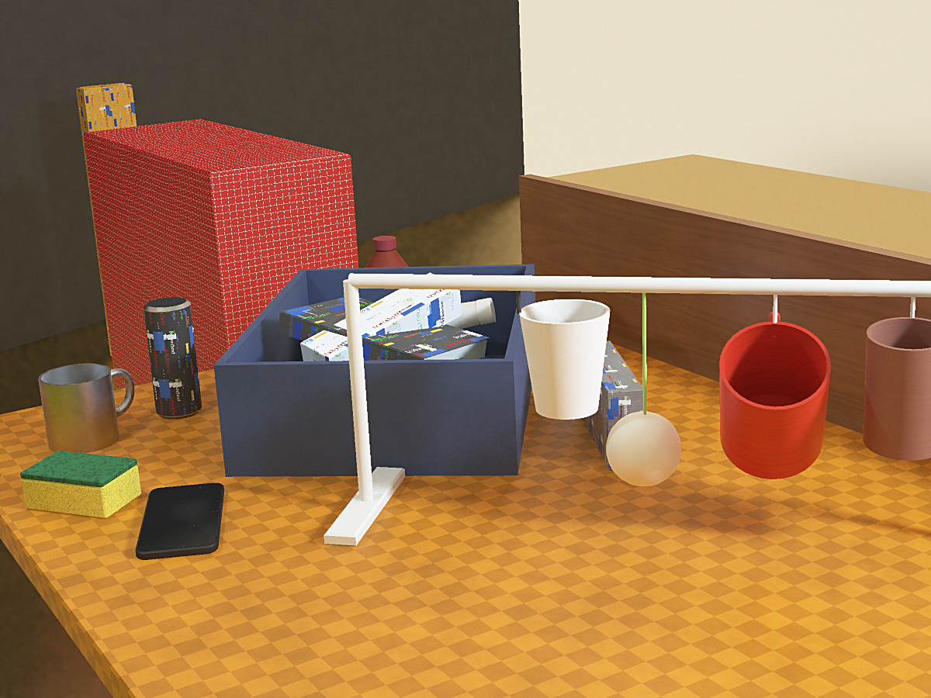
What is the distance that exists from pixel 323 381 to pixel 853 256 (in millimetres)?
570

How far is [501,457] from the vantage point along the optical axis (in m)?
1.338

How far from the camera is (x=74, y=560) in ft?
3.942

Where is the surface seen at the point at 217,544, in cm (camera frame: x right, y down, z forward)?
(-22.3, 17.6, 120.7)

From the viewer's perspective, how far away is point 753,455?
3.756 feet

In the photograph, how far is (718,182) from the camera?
6723 millimetres

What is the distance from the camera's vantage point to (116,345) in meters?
3.254

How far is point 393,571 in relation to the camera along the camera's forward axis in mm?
1150

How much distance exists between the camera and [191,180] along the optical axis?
2584 mm

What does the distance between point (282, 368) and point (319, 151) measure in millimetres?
1416

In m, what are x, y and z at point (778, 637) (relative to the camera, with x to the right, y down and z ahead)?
(0.237, 0.219, 1.015)

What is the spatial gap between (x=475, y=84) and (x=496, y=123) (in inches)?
10.13

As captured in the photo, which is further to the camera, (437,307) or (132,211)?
(132,211)

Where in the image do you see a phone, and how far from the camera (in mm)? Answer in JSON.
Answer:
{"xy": [181, 521], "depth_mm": 1252}

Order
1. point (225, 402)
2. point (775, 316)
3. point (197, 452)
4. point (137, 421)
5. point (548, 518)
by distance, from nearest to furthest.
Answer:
point (775, 316) → point (548, 518) → point (225, 402) → point (197, 452) → point (137, 421)

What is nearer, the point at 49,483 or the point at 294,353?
the point at 49,483

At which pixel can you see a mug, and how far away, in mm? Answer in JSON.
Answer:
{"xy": [898, 388], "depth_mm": 1064}

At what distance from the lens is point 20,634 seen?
8.422 feet

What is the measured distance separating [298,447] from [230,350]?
12.8 cm
